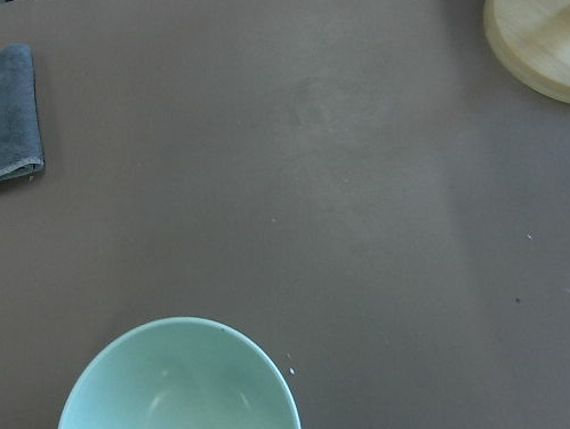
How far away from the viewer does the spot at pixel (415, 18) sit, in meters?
0.424 meters

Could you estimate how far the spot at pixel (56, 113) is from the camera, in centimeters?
42.6 centimeters

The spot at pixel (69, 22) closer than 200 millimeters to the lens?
no

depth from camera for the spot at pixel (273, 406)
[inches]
12.1 inches

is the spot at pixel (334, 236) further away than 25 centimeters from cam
yes

